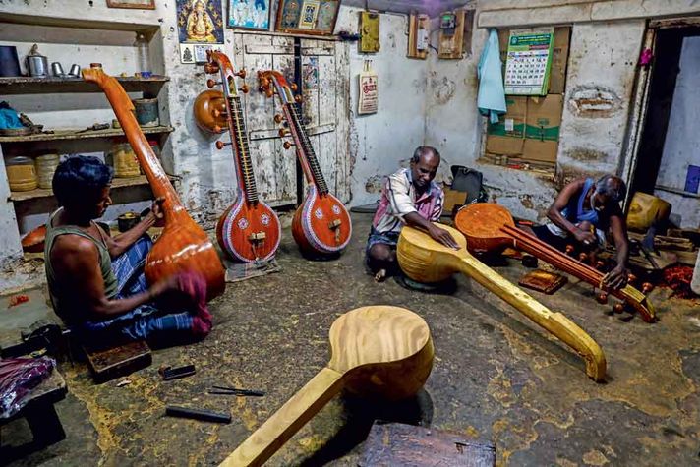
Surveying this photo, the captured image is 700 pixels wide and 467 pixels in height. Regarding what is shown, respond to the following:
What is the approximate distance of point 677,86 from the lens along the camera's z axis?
520 cm

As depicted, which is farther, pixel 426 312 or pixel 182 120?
pixel 182 120

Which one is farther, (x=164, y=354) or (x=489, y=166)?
(x=489, y=166)

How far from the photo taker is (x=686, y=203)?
527 cm

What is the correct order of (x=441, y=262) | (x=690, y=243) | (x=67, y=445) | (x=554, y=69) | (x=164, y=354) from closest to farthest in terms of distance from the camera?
(x=67, y=445), (x=164, y=354), (x=441, y=262), (x=690, y=243), (x=554, y=69)

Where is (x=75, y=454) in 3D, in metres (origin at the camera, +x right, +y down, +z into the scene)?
(-1.24, 1.00, 2.20)

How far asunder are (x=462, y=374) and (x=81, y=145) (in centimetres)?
378

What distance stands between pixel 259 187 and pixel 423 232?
2.22 metres

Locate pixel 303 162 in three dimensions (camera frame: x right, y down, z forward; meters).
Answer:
(-0.43, -0.64, 4.41)

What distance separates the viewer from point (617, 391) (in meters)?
2.65

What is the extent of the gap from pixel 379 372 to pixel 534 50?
4507 millimetres

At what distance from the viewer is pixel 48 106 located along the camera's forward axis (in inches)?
163

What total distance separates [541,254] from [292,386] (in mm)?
2184

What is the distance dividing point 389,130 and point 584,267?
3.37m

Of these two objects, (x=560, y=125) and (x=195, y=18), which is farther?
(x=560, y=125)

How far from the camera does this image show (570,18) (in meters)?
4.88

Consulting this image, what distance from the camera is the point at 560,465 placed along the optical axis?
2.16m

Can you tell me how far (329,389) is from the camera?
2.05m

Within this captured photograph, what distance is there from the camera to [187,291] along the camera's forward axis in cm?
287

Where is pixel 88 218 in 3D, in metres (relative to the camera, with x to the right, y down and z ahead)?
(-1.37, -0.08, 2.55)

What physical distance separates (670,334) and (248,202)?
3.25 meters

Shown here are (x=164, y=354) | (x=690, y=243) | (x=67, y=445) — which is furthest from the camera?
(x=690, y=243)

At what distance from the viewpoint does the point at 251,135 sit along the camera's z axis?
5008 millimetres
